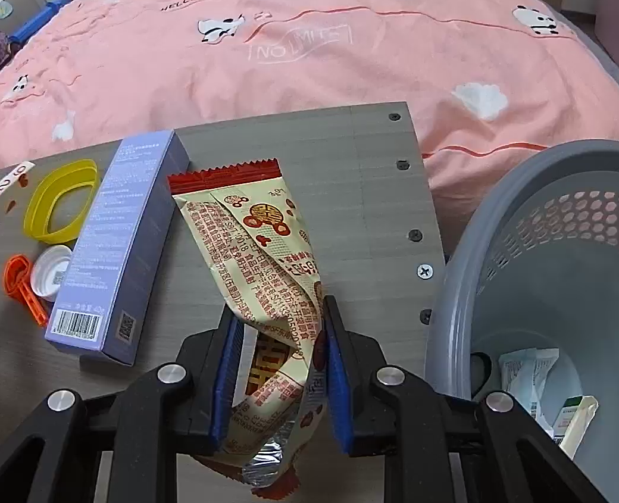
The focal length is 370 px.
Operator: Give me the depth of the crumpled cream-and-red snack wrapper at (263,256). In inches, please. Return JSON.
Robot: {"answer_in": 4.3}
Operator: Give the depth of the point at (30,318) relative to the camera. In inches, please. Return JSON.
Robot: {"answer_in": 7.7}
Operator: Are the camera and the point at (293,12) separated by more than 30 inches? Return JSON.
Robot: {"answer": false}
